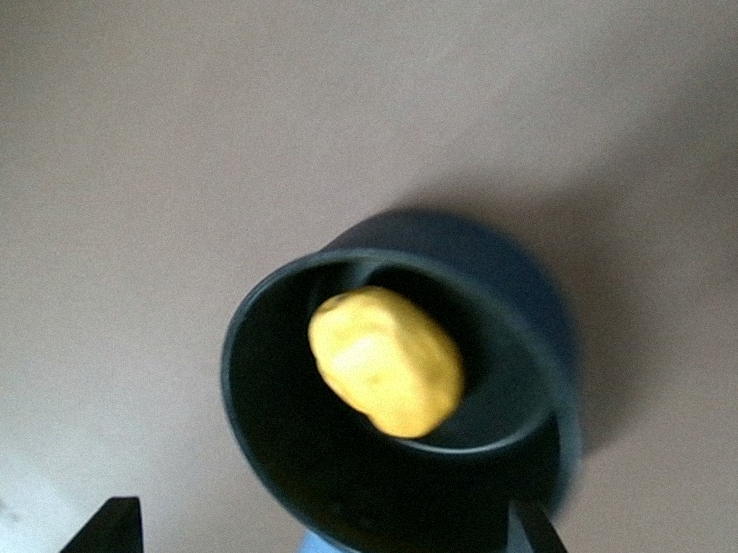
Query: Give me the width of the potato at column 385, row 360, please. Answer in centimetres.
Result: About 8.5 cm, judging by the image.
